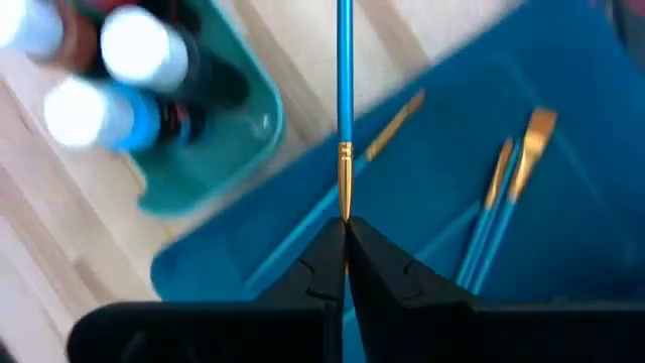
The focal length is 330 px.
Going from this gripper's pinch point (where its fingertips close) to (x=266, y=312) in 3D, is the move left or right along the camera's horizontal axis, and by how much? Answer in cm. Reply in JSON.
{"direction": "left", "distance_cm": 1.6}

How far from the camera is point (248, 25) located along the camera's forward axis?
225mm

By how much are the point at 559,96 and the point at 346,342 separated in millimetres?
210

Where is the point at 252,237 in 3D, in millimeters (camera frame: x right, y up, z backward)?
(-50, -43, -240)

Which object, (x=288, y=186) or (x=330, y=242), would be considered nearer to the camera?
(x=330, y=242)

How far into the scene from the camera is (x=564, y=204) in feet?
0.685

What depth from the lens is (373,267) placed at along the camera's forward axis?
7.2 centimetres

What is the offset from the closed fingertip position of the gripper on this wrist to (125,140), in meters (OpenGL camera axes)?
(-0.103, 0.037, -0.044)

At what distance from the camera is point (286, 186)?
23.0 centimetres

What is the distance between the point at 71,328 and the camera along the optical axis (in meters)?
0.265

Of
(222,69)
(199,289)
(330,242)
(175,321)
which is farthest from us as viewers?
(199,289)

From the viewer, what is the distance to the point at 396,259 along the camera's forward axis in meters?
0.075

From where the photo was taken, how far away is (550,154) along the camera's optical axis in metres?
0.209

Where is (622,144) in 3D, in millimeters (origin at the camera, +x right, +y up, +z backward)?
(155, 18, -168)

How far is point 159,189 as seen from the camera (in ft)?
0.669

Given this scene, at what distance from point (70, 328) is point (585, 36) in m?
0.393

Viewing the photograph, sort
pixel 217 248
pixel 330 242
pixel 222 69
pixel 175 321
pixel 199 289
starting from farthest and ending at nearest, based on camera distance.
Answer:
pixel 217 248 > pixel 199 289 > pixel 222 69 > pixel 330 242 > pixel 175 321

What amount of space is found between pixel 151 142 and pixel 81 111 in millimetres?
38

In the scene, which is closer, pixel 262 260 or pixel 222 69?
pixel 222 69

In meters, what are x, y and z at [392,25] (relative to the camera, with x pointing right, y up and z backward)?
(0.047, 0.100, -0.214)

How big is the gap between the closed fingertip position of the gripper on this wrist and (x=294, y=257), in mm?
137

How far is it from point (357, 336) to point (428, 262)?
0.074 meters

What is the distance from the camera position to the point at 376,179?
0.225 m

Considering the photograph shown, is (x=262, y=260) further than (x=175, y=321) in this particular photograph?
Yes

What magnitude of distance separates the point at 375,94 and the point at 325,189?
7.3 centimetres

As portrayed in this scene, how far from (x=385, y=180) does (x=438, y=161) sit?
3.7 cm

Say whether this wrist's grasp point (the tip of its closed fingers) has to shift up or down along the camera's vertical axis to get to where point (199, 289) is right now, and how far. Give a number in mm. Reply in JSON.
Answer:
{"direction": "down", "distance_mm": 52}
